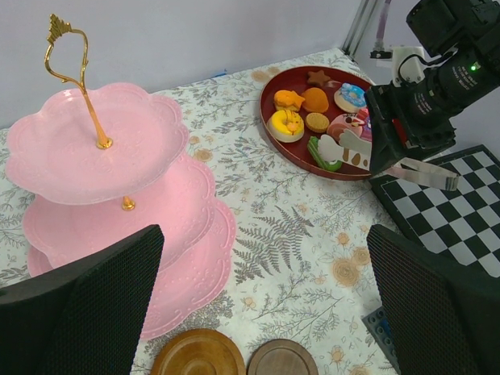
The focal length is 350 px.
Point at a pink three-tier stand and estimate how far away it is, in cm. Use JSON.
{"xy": [114, 179], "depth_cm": 29.7}
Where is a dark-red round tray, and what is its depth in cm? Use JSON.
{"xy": [290, 80], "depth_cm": 74.4}
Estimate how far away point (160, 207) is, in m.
0.404
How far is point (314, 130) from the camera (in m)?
0.667
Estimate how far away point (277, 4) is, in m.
0.677
